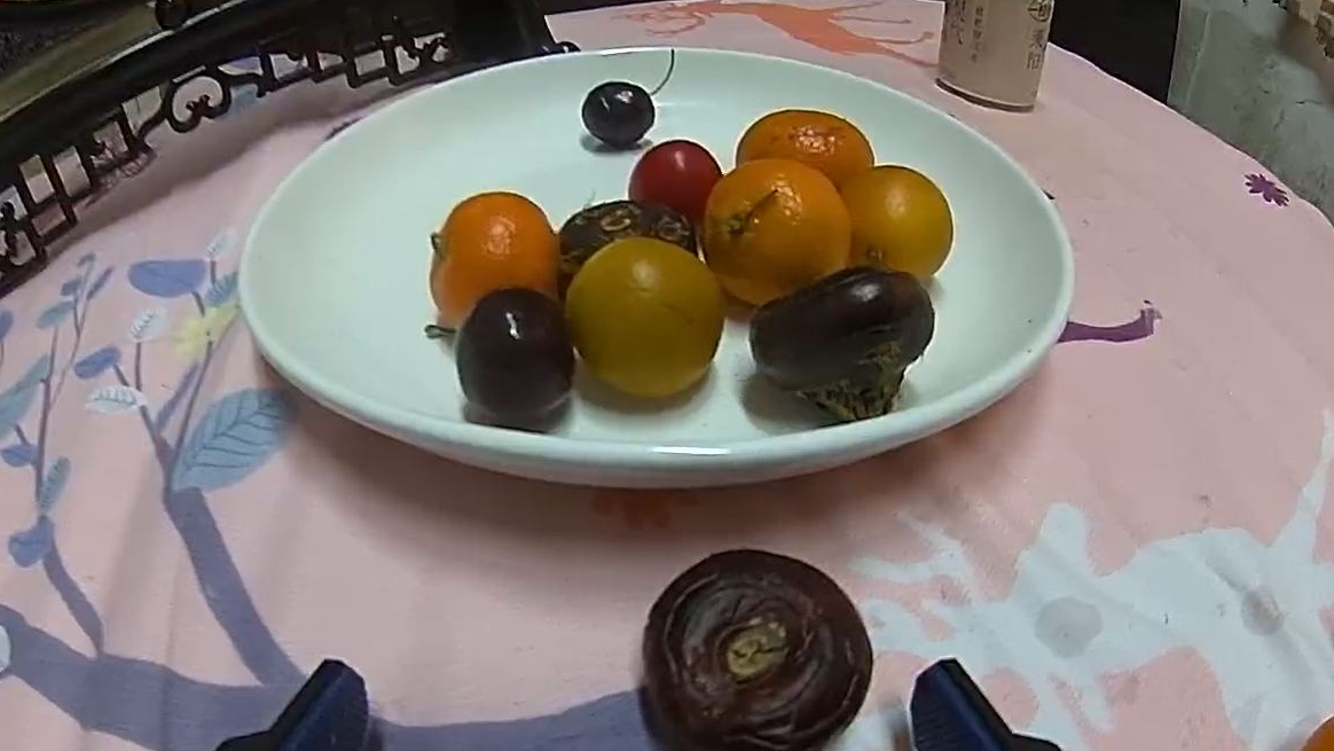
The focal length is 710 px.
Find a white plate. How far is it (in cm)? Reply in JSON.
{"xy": [339, 249], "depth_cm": 20.9}
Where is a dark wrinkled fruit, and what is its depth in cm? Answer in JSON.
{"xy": [753, 642], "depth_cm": 11.2}
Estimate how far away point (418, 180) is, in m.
0.243
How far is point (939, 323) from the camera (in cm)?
18.5
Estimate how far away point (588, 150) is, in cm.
26.6
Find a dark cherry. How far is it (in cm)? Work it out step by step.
Location: (511, 342)
Edges: (456, 358), (574, 358)
Size in the image = 574 - 456 = 118 px
Physical size ≈ 2.6 cm
Depth = focal length · physical size / size in the image = 710 · 2.6 / 118 = 15.6 cm
